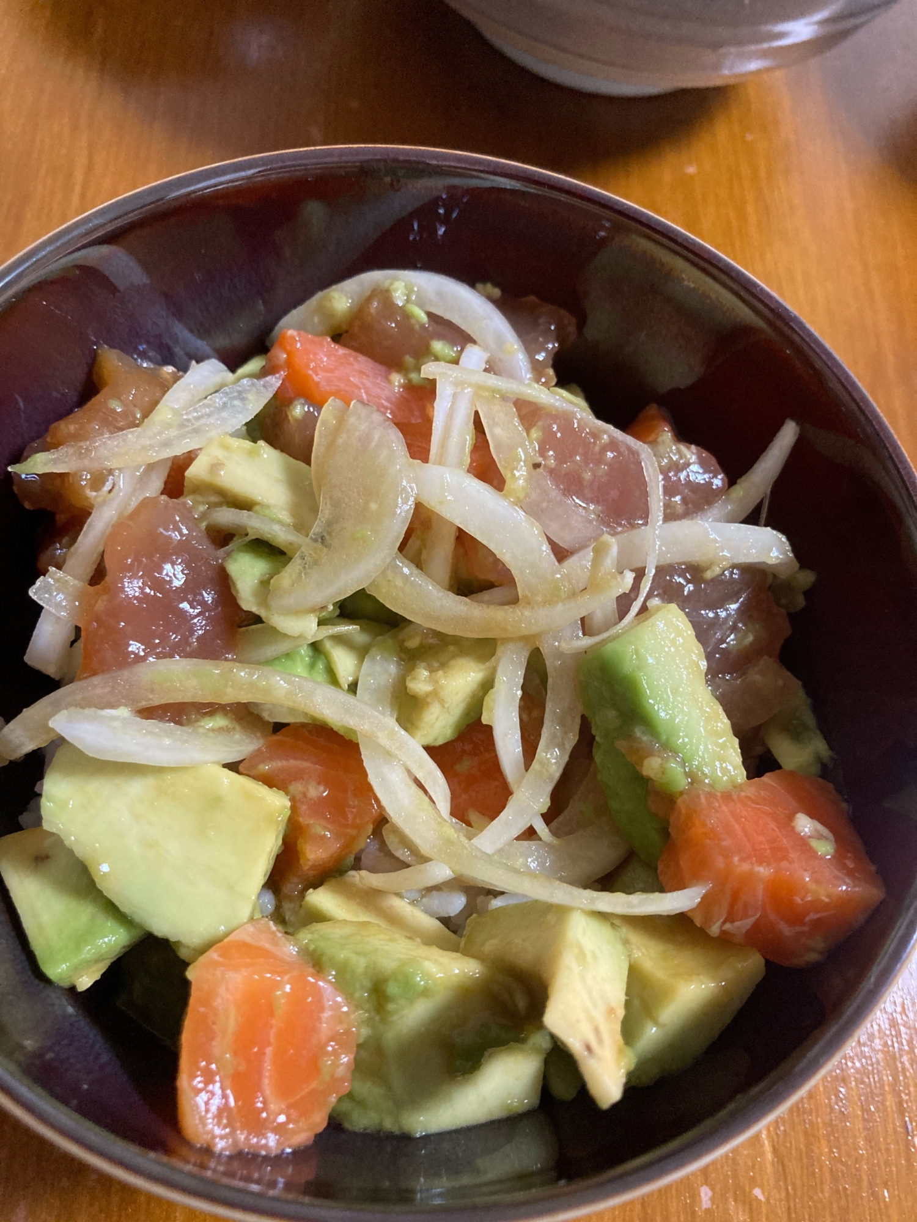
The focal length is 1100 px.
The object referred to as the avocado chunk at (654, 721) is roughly 3.6 cm long.
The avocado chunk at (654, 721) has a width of 2.0 cm.
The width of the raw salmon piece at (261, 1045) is 2.2 cm.
